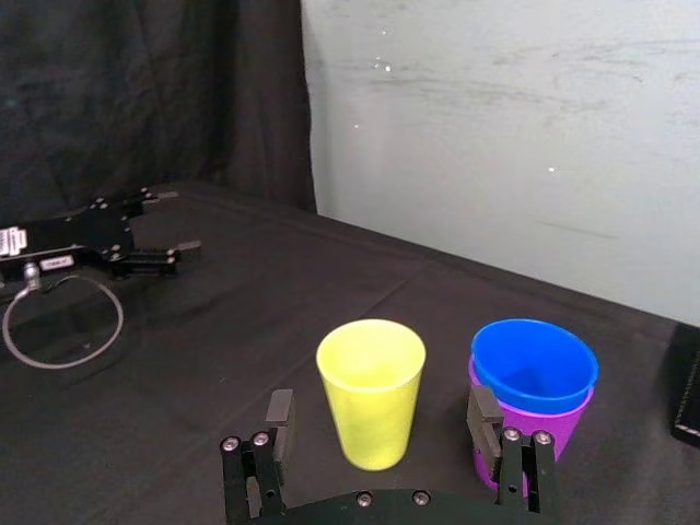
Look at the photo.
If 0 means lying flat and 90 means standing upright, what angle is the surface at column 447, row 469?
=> 0 degrees
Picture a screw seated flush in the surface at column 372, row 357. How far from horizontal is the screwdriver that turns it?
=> 8 degrees
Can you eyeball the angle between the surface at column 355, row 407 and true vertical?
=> 9 degrees
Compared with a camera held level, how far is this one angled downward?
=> 29 degrees
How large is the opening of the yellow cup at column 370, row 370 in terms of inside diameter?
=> 58 millimetres
